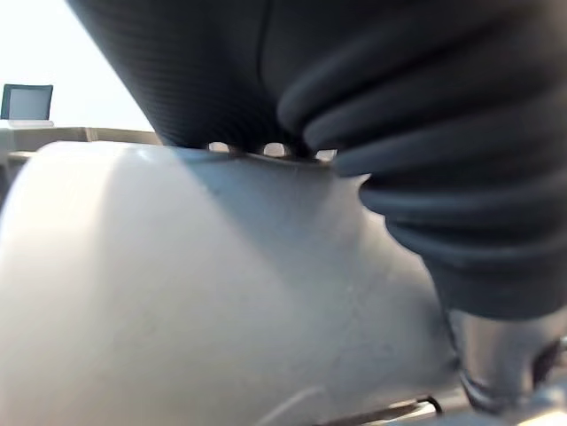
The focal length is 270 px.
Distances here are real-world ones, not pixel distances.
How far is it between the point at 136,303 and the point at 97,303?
1.0 cm

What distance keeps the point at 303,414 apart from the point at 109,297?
0.064m

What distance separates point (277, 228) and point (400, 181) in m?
0.041

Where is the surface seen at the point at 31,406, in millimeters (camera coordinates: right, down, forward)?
(-68, 48, 68)

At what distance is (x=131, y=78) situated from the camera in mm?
72

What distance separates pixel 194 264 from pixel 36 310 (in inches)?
1.66

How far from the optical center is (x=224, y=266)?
0.084 meters

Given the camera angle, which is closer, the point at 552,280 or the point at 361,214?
the point at 552,280

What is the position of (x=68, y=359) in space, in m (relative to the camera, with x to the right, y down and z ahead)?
(-0.060, 0.037, 0.071)

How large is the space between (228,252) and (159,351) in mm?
32

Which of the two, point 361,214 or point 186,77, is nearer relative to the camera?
point 186,77

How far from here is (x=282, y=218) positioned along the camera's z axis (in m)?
0.087

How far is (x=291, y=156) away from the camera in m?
0.087

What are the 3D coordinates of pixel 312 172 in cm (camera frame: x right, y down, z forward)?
(0.6, -1.6, 9.0)

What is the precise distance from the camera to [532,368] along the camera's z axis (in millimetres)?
80

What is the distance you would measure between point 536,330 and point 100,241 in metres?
0.125

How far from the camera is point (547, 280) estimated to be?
64 millimetres

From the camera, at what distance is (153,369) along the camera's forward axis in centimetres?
7.3

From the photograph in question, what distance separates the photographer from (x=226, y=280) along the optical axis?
8.2 cm

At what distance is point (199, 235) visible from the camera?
0.238 ft
